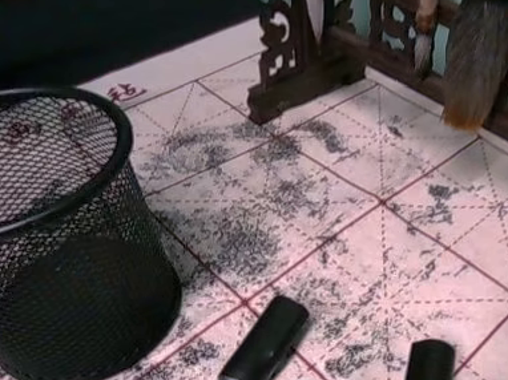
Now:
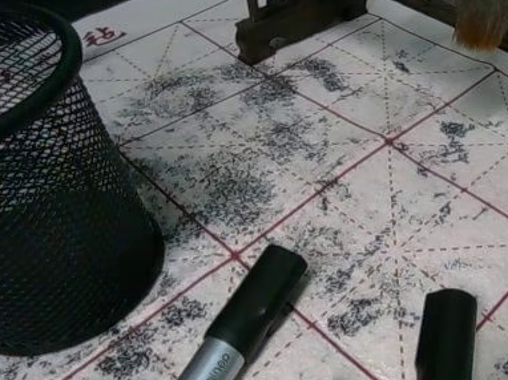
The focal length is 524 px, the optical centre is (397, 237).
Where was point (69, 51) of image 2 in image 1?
[123, 135]
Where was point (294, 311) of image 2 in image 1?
[296, 354]
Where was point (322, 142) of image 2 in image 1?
[323, 201]
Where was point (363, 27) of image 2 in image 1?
[361, 92]
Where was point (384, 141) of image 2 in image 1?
[379, 201]
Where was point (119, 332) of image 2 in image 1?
[141, 369]
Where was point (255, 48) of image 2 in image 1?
[264, 110]
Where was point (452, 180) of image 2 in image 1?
[437, 238]
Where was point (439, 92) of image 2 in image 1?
[428, 156]
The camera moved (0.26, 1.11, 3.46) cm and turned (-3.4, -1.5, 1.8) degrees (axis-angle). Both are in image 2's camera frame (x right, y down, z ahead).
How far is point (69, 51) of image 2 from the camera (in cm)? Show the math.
Match in image 1: (123, 135)
Lens distortion: small
Corrected for the turn = (123, 135) rotated by (3.4, 1.5, -1.8) degrees = (133, 112)
Parallax in x = 133 - 69 = 64 px
Pixels from centre = 133 - 397 = -264 px
Depth = (focal length × move right - pixels from centre × move ahead) / parallax = (524 × 0.26 - (-264) × 3.46) / 64 = (136.24 - (-913.44)) / 64 = 1049.68 / 64 = 16.4 cm
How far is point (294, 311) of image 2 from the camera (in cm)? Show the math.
Match in image 1: (296, 354)
Lens distortion: small
Corrected for the turn = (296, 354) rotated by (3.4, 1.5, -1.8) degrees = (314, 324)
Parallax in x = 314 - 294 = 20 px
Pixels from centre = 314 - 397 = -83 px
Depth = (focal length × move right - pixels from centre × move ahead) / parallax = (524 × 0.26 - (-83) × 3.46) / 20 = (136.24 - (-287.18)) / 20 = 423.42 / 20 = 21.2 cm
